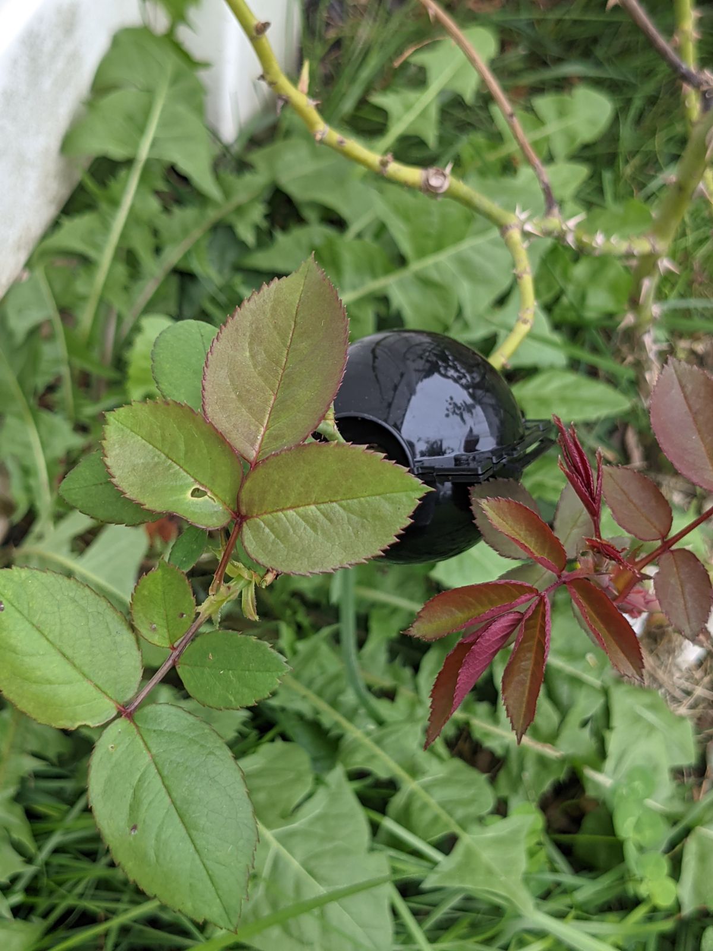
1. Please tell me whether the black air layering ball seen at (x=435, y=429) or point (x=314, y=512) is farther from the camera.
black air layering ball seen at (x=435, y=429)
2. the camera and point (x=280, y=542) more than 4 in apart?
yes
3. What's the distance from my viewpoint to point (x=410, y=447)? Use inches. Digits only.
10.8
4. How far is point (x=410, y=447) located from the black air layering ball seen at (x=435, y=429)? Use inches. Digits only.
0.4
